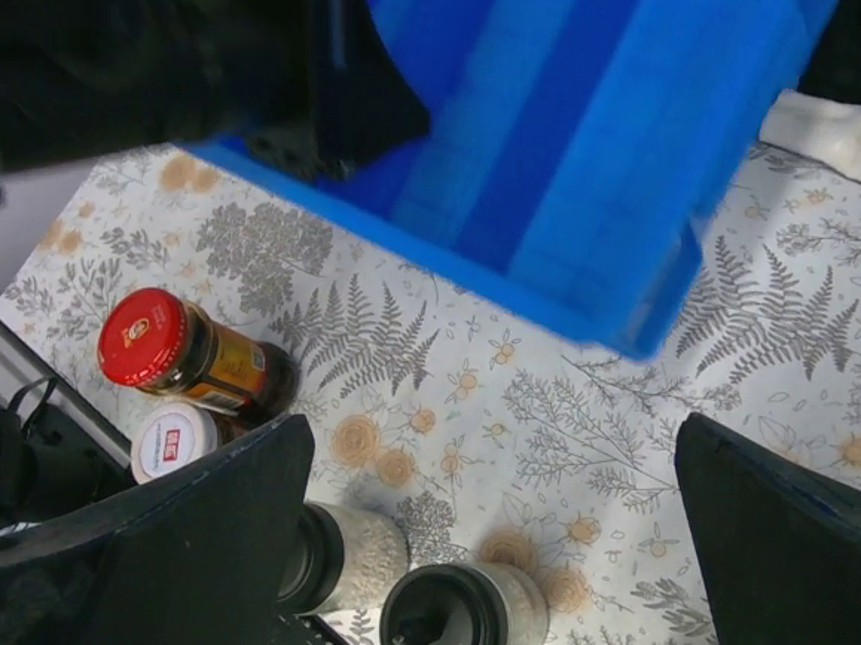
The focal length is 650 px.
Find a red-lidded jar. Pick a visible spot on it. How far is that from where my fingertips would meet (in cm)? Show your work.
Where the fingertips would meet: at (490, 424), depth: about 14.9 cm
Red-lidded jar: at (170, 352), depth: about 39.5 cm
Ahead = object depth - fingertip depth = 39.5 - 14.9 = 24.6 cm
Right of the fingertips: about -19.9 cm
Down from the fingertips: about -1.3 cm
Straight-line distance = sqrt(ahead^2 + right^2 + down^2) = sqrt(24.6^2 + (-19.9)^2 + (-1.3)^2) = 31.7 cm
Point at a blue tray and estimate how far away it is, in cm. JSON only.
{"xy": [577, 130], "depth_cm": 33.0}
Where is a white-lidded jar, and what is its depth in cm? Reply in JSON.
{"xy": [183, 433], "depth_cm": 41.8}
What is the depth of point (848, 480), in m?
0.38
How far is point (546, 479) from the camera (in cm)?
43.2
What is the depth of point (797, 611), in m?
0.09
